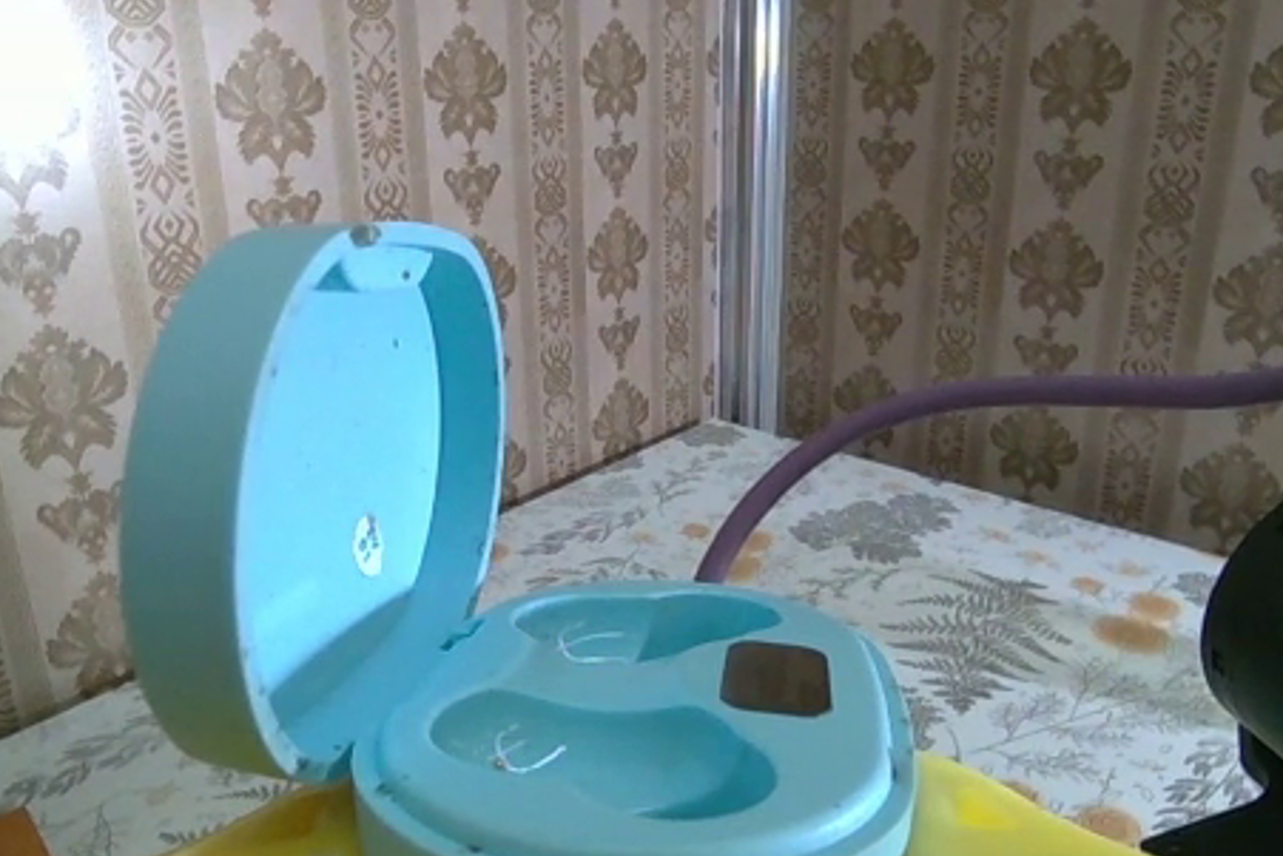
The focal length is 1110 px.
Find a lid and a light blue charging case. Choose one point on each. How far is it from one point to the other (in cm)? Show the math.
Lid: pixel (314, 442), depth ≈ 9.0 cm
Light blue charging case: pixel (732, 817), depth ≈ 6.7 cm
Gap in the image plane ≈ 3.9 cm
Depth gap = 9.0 − 6.7 = 2.3 cm
Distance = √(gap in the image plane² + depth gap²) = √(3.9² + 2.3²) = 4.5 cm
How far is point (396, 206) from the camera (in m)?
0.69
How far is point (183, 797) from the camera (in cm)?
51.0
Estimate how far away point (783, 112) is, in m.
0.90
